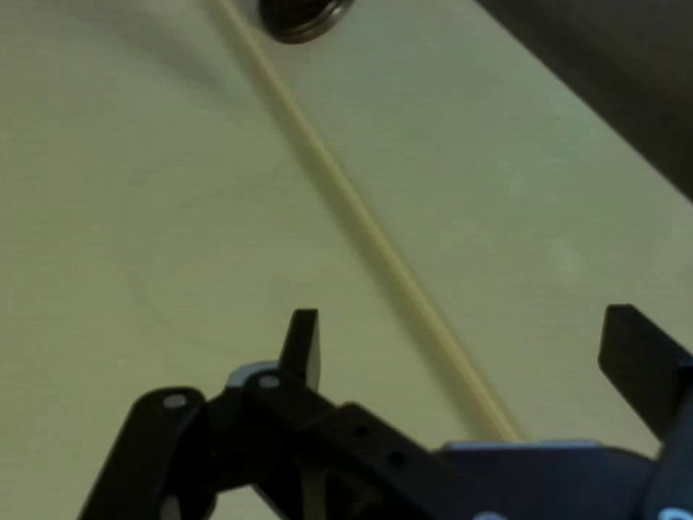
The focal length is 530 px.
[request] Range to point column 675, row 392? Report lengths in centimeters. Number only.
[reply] 12.2
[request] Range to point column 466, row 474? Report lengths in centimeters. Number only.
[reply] 8.4
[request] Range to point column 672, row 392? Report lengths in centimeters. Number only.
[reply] 12.3
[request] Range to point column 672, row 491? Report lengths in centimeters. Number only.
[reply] 7.2
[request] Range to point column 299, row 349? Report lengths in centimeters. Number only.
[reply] 13.1
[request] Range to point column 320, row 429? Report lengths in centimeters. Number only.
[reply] 9.1
